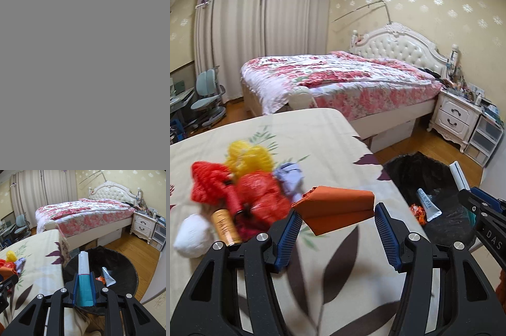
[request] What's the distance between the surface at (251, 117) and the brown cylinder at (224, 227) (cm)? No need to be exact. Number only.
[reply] 203
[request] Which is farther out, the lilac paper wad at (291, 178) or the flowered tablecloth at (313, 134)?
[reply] flowered tablecloth
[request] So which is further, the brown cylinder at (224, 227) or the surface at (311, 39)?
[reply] surface at (311, 39)
